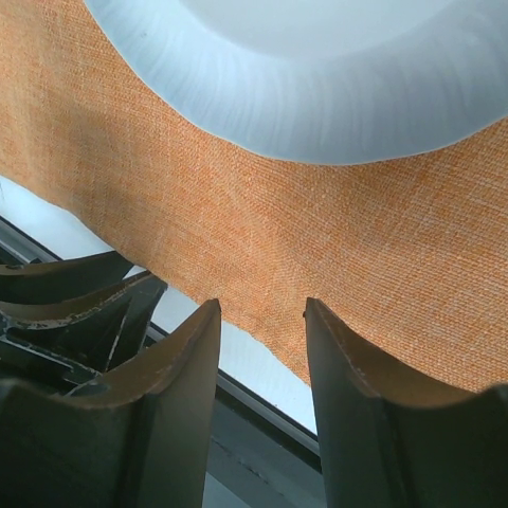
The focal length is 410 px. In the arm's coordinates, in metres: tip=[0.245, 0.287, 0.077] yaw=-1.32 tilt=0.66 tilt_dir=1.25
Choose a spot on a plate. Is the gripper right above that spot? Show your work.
Plate: at (320, 82)
Spot straight below the gripper: (328, 245)
Error right in the picture ≈ 0.004 m
Error up in the picture ≈ 0.073 m
Picture right, in the arm's axes = (cos(yaw), sin(yaw)) = (cos(-1.32), sin(-1.32)) = (0.248, -0.969)
Picture up, in the arm's axes = (-sin(yaw), cos(yaw)) = (0.969, 0.248)
Move = error right × picture right + error up × picture up = 0.004 × (0.248, -0.969) + 0.073 × (0.969, 0.248) = (0.072, 0.014) m
Goal = tip + move = (0.245, 0.287) + (0.072, 0.014) = (0.317, 0.301) m
Distance to move = √(0.072² + 0.014²) = 0.073 m
Lined up (within 0.02 m)? 0.073 ≥ 0.02, so no
